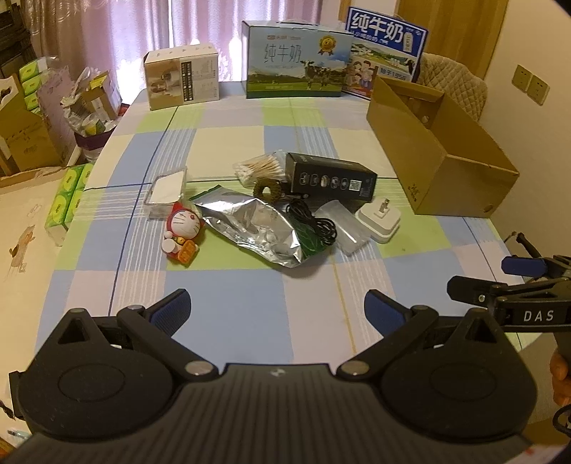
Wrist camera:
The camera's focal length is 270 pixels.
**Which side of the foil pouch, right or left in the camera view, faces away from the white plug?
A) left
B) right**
A

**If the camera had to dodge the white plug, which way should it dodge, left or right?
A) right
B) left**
B

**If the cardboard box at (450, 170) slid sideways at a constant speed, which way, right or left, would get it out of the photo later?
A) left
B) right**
A

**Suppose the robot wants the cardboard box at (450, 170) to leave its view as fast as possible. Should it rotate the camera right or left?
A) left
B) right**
A

